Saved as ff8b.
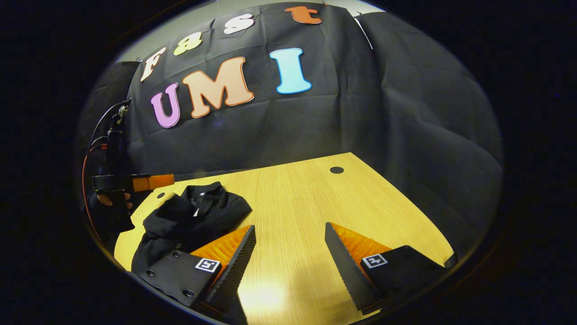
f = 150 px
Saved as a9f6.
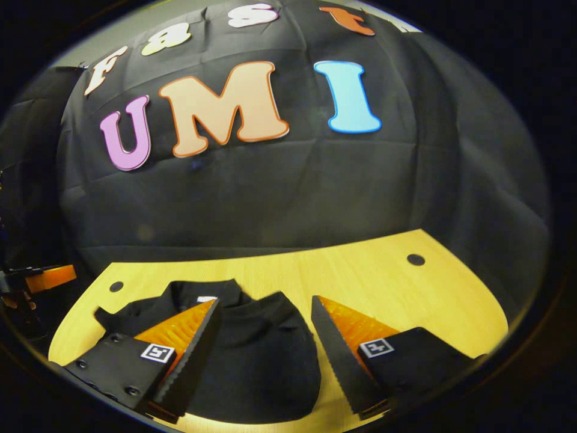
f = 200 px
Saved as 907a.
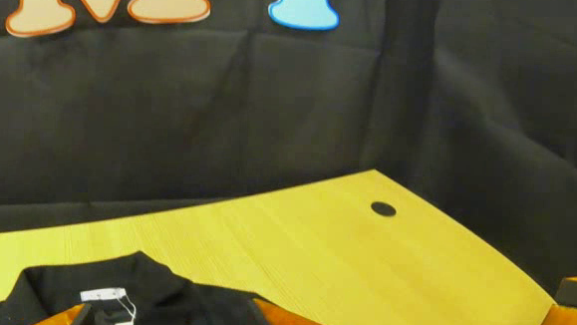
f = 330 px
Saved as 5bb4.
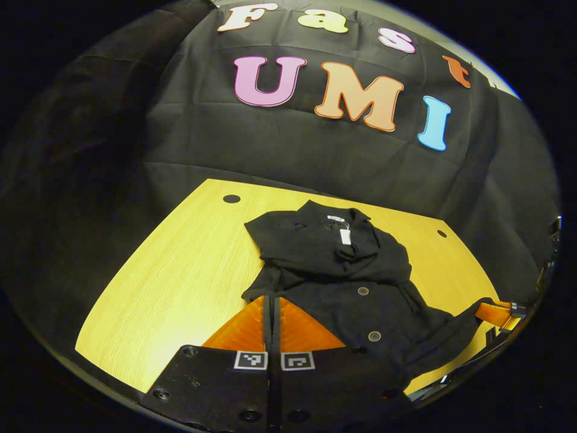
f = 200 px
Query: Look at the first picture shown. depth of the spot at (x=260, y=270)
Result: 23.3 centimeters.
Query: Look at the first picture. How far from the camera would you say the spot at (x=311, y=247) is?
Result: 27.0 centimeters.
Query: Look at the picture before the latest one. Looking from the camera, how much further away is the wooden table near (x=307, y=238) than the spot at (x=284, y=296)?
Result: 12.0 centimeters.
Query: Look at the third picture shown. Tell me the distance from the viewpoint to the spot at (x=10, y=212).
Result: 40.7 centimeters.
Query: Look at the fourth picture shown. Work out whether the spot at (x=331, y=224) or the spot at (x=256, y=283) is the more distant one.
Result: The spot at (x=331, y=224).
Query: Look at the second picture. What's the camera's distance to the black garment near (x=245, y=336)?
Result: 26.3 centimeters.
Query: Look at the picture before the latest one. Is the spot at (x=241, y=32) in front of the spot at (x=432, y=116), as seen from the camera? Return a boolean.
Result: True
